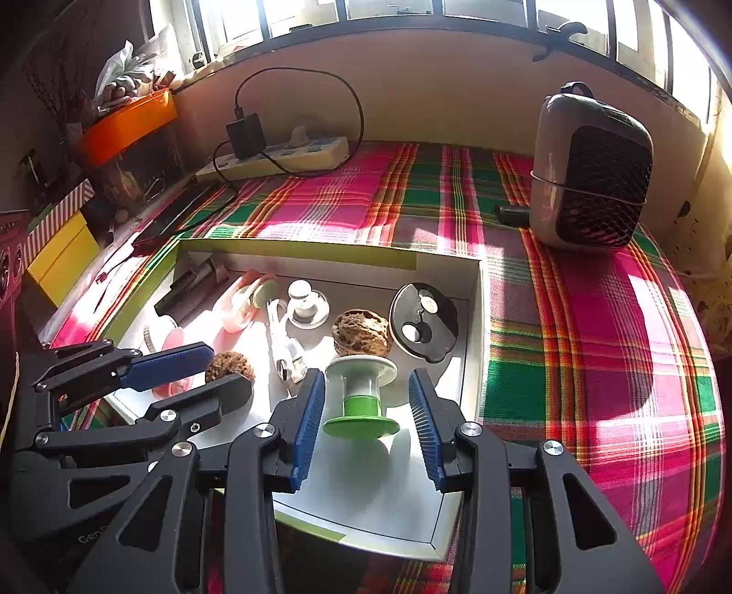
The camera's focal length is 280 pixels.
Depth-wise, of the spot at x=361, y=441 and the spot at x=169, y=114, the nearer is the spot at x=361, y=441.
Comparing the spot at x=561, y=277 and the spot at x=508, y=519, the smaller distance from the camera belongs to the spot at x=508, y=519.
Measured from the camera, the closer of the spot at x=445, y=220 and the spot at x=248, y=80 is the spot at x=445, y=220.
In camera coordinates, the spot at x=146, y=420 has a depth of 3.1 inches.
